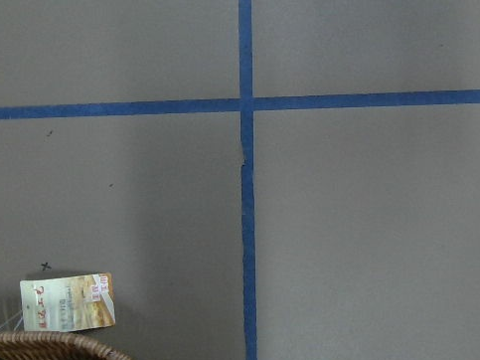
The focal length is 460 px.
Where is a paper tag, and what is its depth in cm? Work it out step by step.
Location: (67, 302)
Opposite edges: (22, 307), (113, 299)
Apparent size = sqrt((113 - 22)^2 + (307 - 299)^2) = 91 px
Physical size: about 7.1 cm
Depth = focal length * physical size / apparent size = 460 * 7.1 / 91 = 35.9 cm
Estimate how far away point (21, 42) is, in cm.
36.8
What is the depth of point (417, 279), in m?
0.348
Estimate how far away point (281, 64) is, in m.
0.351
